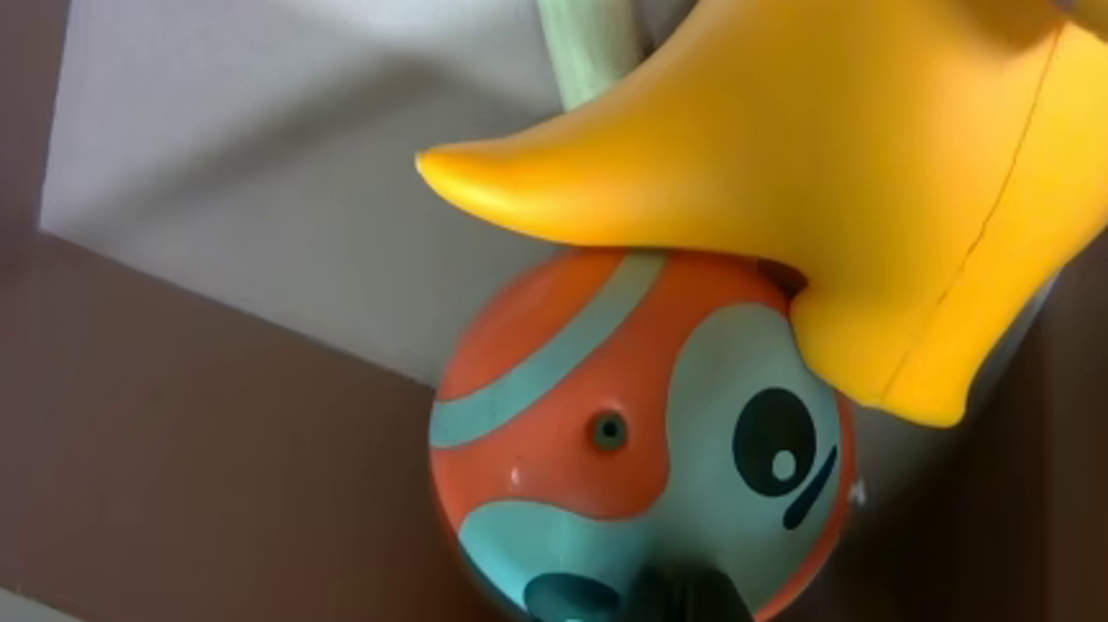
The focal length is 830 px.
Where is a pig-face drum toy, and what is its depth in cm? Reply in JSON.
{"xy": [643, 431], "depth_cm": 9.5}
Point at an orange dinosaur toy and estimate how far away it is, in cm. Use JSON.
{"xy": [884, 126], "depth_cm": 8.9}
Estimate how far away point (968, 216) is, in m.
0.09
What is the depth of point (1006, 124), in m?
0.09
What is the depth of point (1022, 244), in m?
0.09
